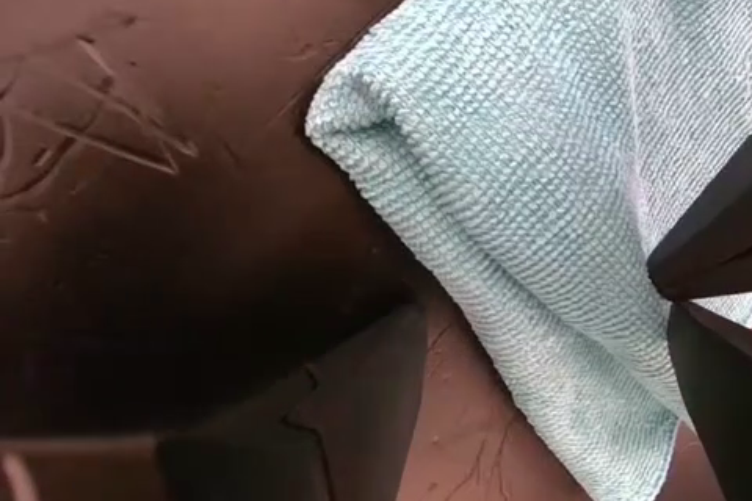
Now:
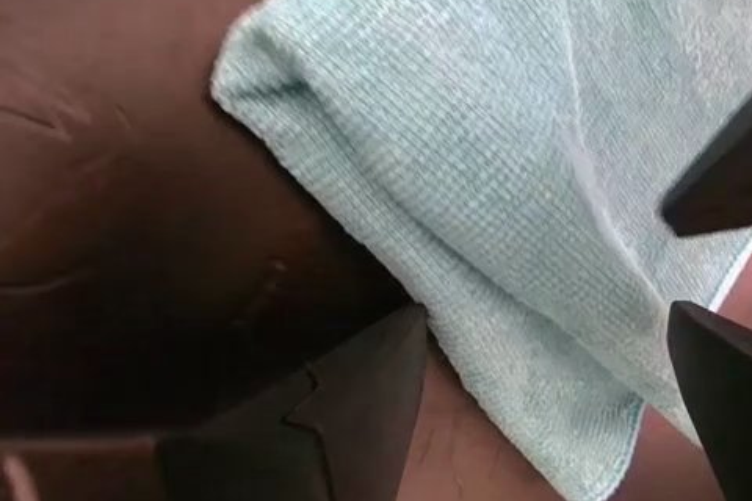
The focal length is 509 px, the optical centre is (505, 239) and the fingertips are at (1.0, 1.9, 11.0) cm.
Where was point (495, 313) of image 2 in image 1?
[550, 338]
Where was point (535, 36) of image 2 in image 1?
[603, 76]
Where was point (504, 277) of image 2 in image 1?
[561, 307]
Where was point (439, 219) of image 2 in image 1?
[507, 254]
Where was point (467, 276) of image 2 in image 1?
[526, 303]
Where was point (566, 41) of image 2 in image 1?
[629, 77]
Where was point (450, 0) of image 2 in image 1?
[530, 46]
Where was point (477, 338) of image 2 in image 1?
[532, 361]
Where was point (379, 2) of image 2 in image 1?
[467, 49]
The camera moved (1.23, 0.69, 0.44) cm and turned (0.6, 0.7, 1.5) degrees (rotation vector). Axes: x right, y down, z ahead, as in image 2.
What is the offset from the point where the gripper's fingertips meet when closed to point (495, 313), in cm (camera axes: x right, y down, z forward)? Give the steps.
Match in image 1: (550, 338)
Lens distortion: small
Without the rotation = (550, 338) rotated by (-0.6, -0.7, -1.5) degrees = (546, 342)
Disparity in x = 546 − 495 = 51 px
Pixels from centre = 546 − 505 = 41 px
Depth = (focal length × move right − pixels from centre × move ahead) ÷ disparity = (509 × 1.23 − 41 × 0.44) ÷ 51 = (626.07 − 18.04) ÷ 51 = 608.03 ÷ 51 = 11.9 cm
Right of the camera = (x − centre x) × depth ÷ focal length = (495 − 505) × 11.9 ÷ 509 = -0.2 cm
Down from the camera = (y − centre y) × depth ÷ focal length = (313 − 239) × 11.9 ÷ 509 = 1.7 cm
Offset = (right, down, depth) − fingertips = (-0.2, 1.7, 11.9) − (1.0, 1.9, 11.0) = (-1.2, -0.2, 0.9) cm
Would the fingertips close on that exact spot? maybe
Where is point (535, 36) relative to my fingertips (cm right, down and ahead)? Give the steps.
Match in image 1: (603, 76)
Lens distortion: small
Without the rotation = (603, 76) rotated by (-0.6, -0.7, -1.5) degrees = (592, 80)
Disparity in x = 592 − 535 = 57 px
Pixels from centre = 592 − 505 = 87 px
Depth = (focal length × move right − pixels from centre × move ahead) ÷ disparity = (509 × 1.23 − 87 × 0.44) ÷ 57 = (626.07 − 38.28) ÷ 57 = 587.79 ÷ 57 = 10.3 cm
Right of the camera = (x − centre x) × depth ÷ focal length = (535 − 505) × 10.3 ÷ 509 = 0.6 cm
Down from the camera = (y − centre y) × depth ÷ focal length = (36 − 239) × 10.3 ÷ 509 = -4.1 cm
Offset = (right, down, depth) − fingertips = (0.6, -4.1, 10.3) − (1.0, 1.9, 11.0) = (-0.4, -6.0, -0.7) cm
Would the fingertips close on that exact spot? no
